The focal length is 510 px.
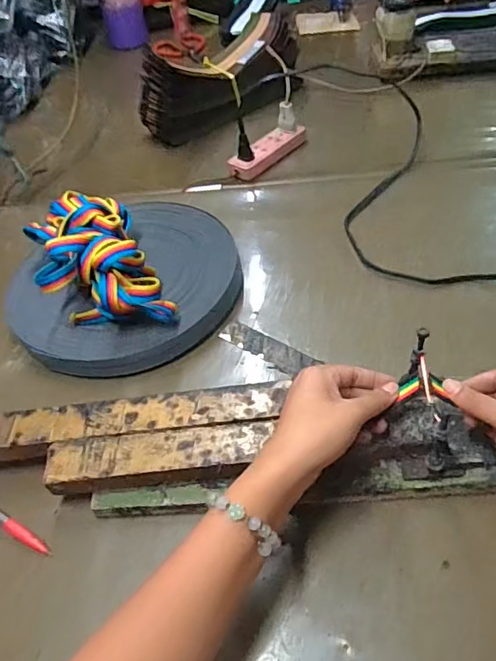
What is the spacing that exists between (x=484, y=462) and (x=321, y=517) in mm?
143

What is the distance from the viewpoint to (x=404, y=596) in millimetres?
366

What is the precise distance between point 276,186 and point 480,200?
280 mm

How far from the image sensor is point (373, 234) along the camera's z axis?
2.088 ft

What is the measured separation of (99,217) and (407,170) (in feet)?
1.407

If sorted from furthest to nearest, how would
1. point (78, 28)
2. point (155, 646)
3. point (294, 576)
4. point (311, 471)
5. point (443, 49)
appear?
1. point (78, 28)
2. point (443, 49)
3. point (294, 576)
4. point (311, 471)
5. point (155, 646)

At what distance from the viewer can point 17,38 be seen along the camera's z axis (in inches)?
39.00

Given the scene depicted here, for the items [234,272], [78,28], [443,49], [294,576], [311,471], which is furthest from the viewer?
[78,28]

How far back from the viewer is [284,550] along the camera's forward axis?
399 mm

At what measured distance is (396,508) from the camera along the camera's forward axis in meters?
0.402

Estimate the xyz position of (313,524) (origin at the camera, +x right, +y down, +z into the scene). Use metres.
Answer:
(0.054, 0.157, 0.406)

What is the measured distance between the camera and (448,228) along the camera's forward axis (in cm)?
63.4

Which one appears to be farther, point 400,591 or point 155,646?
point 400,591

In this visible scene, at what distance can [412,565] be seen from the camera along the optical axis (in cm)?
37.8

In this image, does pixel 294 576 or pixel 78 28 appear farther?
pixel 78 28

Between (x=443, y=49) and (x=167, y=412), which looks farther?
(x=443, y=49)

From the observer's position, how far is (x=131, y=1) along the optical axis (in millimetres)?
1186

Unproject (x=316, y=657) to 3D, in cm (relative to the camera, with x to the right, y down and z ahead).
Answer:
(4.9, 22.9, 34.9)

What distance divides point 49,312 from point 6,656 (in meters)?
0.318

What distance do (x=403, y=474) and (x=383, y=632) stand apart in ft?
0.384

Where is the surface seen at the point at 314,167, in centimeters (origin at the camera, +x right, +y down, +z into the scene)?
(10.8, -25.6, 80.3)

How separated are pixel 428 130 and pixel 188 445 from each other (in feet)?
2.288

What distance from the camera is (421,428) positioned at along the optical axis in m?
0.407
